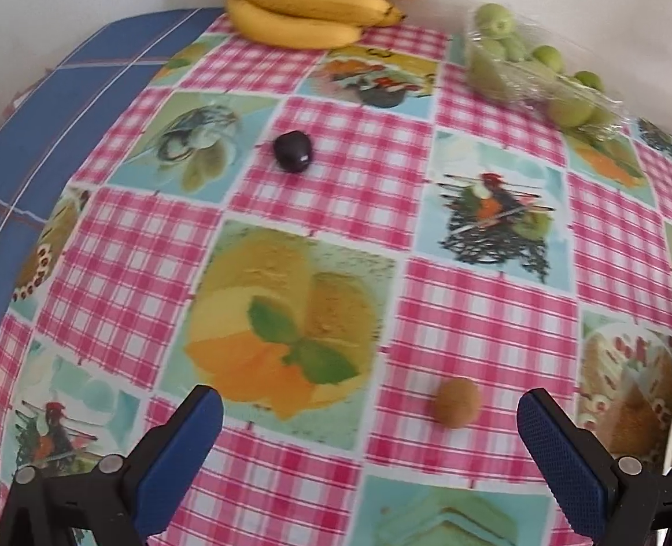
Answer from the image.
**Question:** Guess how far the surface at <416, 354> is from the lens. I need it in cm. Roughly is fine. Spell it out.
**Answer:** nineteen centimetres

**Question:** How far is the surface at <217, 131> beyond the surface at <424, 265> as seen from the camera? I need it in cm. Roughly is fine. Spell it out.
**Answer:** five centimetres

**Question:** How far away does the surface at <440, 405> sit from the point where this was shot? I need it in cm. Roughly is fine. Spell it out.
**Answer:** sixteen centimetres

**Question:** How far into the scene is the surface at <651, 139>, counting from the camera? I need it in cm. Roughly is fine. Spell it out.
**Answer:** thirty centimetres

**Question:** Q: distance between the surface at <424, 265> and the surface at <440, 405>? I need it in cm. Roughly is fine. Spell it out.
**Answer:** nine centimetres

